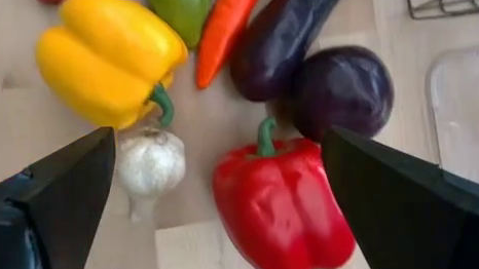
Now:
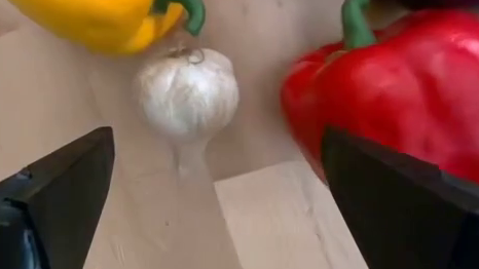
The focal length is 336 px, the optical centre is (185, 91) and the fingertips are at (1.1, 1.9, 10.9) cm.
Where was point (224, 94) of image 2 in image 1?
[175, 169]
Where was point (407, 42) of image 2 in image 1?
[289, 160]
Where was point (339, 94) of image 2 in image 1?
[247, 185]
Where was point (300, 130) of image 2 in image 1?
[220, 204]
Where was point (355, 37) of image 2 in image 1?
[263, 148]
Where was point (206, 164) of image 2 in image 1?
[152, 216]
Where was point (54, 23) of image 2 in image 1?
[73, 103]
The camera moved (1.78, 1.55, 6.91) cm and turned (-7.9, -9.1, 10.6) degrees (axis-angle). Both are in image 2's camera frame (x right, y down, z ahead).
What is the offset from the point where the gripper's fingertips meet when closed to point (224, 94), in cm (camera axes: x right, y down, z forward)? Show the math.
In image 1: (175, 169)
Lens distortion: small
Corrected for the turn = (175, 169) rotated by (7.9, 9.1, -10.6) degrees = (238, 118)
Shift in y = 118 - 94 = 24 px
Pixels from centre = 118 - 91 = 27 px
Depth = (focal length * move down - pixels from centre * move ahead) / shift = (336 * 1.55 - 27 * 6.91) / 24 = (520.8 - 186.57) / 24 = 334.23 / 24 = 13.9 cm
Right of the camera = (x - centre x) * depth / focal length = (224 - 185) * 13.9 / 336 = 1.6 cm
Down from the camera = (y - centre y) * depth / focal length = (94 - 91) * 13.9 / 336 = 0.1 cm
Offset = (right, down, depth) - fingertips = (1.6, 0.1, 13.9) - (1.1, 1.9, 10.9) = (0.5, -1.8, 3.0) cm
Would closing now pinch that exact spot? no
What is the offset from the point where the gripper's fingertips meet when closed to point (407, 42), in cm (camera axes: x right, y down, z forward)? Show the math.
In image 1: (289, 160)
Lens distortion: small
Corrected for the turn = (289, 160) rotated by (7.9, 9.1, -10.6) degrees = (356, 90)
Shift in x = 356 - 407 = -51 px
Pixels from centre = 356 - 185 = 171 px
Depth = (focal length * move right - pixels from centre * move ahead) / shift = (336 * 1.78 - 171 * 6.91) / (-51) = (598.08 - 1181.61) / (-51) = -583.53 / (-51) = 11.4 cm
Right of the camera = (x - centre x) * depth / focal length = (407 - 185) * 11.4 / 336 = 7.5 cm
Down from the camera = (y - centre y) * depth / focal length = (42 - 91) * 11.4 / 336 = -1.7 cm
Offset = (right, down, depth) - fingertips = (7.5, -1.7, 11.4) - (1.1, 1.9, 10.9) = (6.4, -3.6, 0.5) cm
Would closing now pinch that exact spot? no
